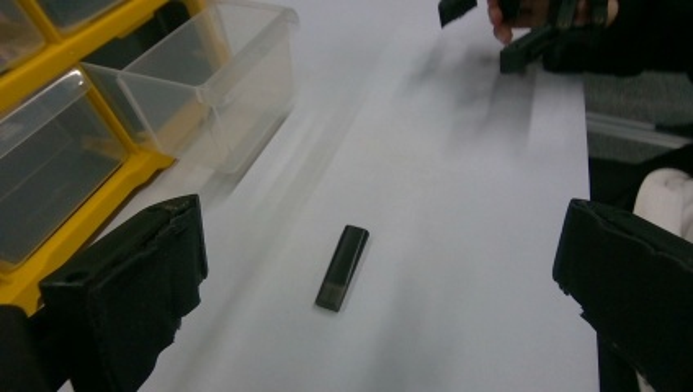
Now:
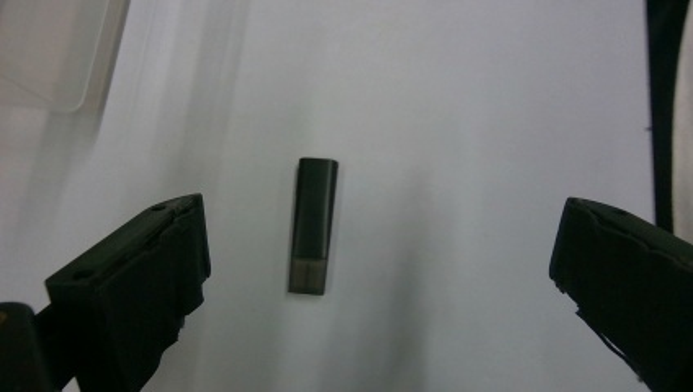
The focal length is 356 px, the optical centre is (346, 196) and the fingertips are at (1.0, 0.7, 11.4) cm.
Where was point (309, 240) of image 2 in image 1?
[339, 270]
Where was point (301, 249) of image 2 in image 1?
[332, 275]
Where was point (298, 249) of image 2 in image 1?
[330, 275]
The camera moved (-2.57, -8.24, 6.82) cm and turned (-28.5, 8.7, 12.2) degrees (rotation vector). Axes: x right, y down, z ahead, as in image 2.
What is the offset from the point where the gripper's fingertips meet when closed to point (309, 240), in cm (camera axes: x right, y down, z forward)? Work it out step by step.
Match in image 1: (339, 270)
Lens distortion: small
Without the rotation = (339, 270) rotated by (28.5, -8.7, -12.2) degrees = (280, 96)
Parallax in y = 96 - 240 = -144 px
Pixels from centre = 96 - 196 = -100 px
Depth = (focal length * move down - pixels from centre * move ahead) / parallax = (356 * (-8.24) - (-100) * 6.82) / (-144) = (-2933.44 - (-682)) / (-144) = -2251.44 / (-144) = 15.6 cm
Right of the camera = (x - centre x) * depth / focal length = (309 - 346) * 15.6 / 356 = -1.6 cm
Down from the camera = (y - centre y) * depth / focal length = (240 - 196) * 15.6 / 356 = 1.9 cm
Offset = (right, down, depth) - fingertips = (-1.6, 1.9, 15.6) - (1.0, 0.7, 11.4) = (-2.6, 1.2, 4.2) cm
Between the fingers? no
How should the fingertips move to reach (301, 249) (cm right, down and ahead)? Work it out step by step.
Match in image 1: (332, 275)
Lens distortion: small
Without the rotation = (332, 275) rotated by (28.5, -8.7, -12.2) degrees = (274, 102)
Parallax in y = 102 - 249 = -147 px
Pixels from centre = 102 - 196 = -94 px
Depth = (focal length * move down - pixels from centre * move ahead) / parallax = (356 * (-8.24) - (-94) * 6.82) / (-147) = (-2933.44 - (-641.08)) / (-147) = -2292.36 / (-147) = 15.6 cm
Right of the camera = (x - centre x) * depth / focal length = (301 - 346) * 15.6 / 356 = -2.0 cm
Down from the camera = (y - centre y) * depth / focal length = (249 - 196) * 15.6 / 356 = 2.3 cm
Offset = (right, down, depth) - fingertips = (-2.0, 2.3, 15.6) - (1.0, 0.7, 11.4) = (-3.0, 1.6, 4.2) cm
Between the fingers? no
